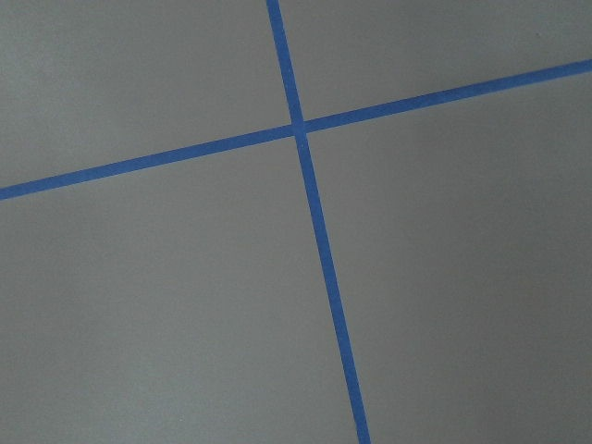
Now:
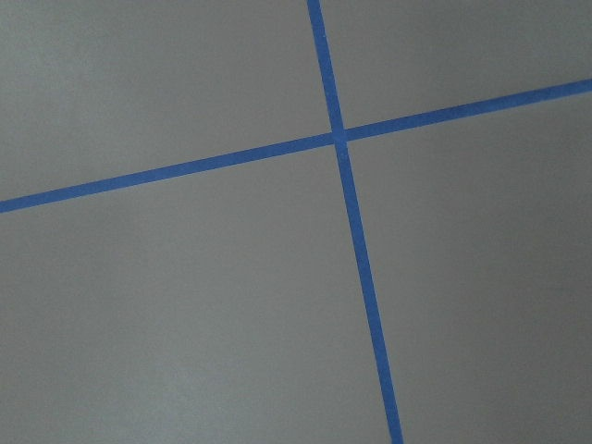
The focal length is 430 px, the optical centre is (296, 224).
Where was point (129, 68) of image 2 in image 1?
[90, 63]
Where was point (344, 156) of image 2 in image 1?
[304, 148]
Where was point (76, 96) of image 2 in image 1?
[36, 91]
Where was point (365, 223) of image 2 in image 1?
[326, 213]
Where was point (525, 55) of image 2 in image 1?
[475, 49]
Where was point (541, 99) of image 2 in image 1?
[491, 91]
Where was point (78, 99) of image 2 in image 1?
[38, 93]
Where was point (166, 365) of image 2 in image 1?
[131, 360]
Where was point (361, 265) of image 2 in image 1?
[323, 254]
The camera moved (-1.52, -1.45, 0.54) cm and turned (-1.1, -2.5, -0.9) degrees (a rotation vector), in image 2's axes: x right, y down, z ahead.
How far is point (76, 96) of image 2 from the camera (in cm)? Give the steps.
In image 1: (36, 91)
Lens distortion: small
Corrected for the turn = (36, 91) rotated by (1.1, 2.5, 0.9) degrees = (62, 81)
Parallax in y = 81 - 96 = -15 px
Pixels from centre = 81 - 224 = -143 px
Depth = (focal length × move down - pixels from centre × move ahead) / parallax = (430 × (-1.45) - (-143) × 0.54) / (-15) = (-623.5 - (-77.22)) / (-15) = -546.28 / (-15) = 36.4 cm
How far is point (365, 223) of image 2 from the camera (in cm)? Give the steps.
In image 1: (326, 213)
Lens distortion: small
Corrected for the turn = (326, 213) rotated by (1.1, 2.5, 0.9) degrees = (345, 205)
Parallax in x = 345 - 365 = -20 px
Pixels from centre = 345 - 296 = 49 px
Depth = (focal length × move right - pixels from centre × move ahead) / parallax = (430 × (-1.52) - 49 × 0.54) / (-20) = (-653.6 - 26.46) / (-20) = -680.06 / (-20) = 34.0 cm
